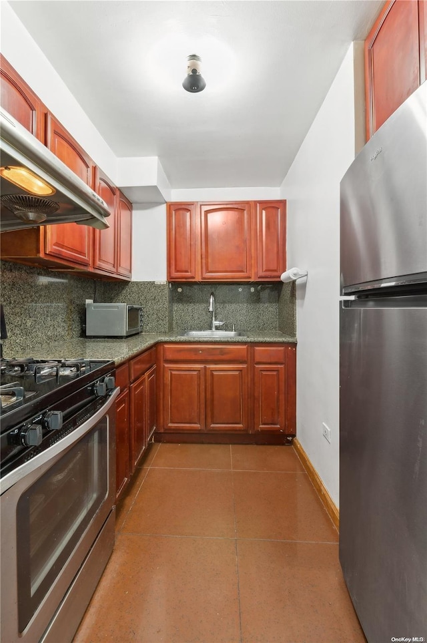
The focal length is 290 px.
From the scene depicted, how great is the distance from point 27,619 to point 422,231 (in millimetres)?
1372

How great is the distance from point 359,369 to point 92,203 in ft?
3.81

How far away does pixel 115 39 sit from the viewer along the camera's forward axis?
4.49 ft

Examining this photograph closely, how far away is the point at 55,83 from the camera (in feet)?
5.14

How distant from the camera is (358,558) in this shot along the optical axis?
0.98 metres

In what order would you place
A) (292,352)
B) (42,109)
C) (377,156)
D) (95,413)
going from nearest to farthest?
(377,156) → (95,413) → (42,109) → (292,352)

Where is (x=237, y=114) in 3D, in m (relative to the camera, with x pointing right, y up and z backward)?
(0.16, 1.35, -1.91)

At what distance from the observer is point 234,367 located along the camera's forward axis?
2.56m

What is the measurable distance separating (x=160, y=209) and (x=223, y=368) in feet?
5.52

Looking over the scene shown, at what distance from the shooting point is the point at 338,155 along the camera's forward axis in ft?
5.02

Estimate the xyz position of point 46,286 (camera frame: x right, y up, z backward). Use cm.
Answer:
(-111, 24, -195)

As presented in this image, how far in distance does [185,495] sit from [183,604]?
2.24 feet

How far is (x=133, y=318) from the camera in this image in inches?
101

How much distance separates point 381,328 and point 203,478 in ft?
5.53

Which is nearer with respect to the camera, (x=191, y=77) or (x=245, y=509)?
(x=191, y=77)

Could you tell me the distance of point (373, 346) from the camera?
0.88 meters

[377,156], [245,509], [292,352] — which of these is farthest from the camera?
[292,352]

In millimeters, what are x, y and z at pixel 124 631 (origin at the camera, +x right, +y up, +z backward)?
(-319, -1112, -1050)

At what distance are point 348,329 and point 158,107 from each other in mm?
1789

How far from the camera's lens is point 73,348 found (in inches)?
74.0

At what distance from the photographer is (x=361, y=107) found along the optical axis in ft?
4.46

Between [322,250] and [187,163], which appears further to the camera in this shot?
[187,163]

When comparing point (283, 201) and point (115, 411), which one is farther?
point (283, 201)
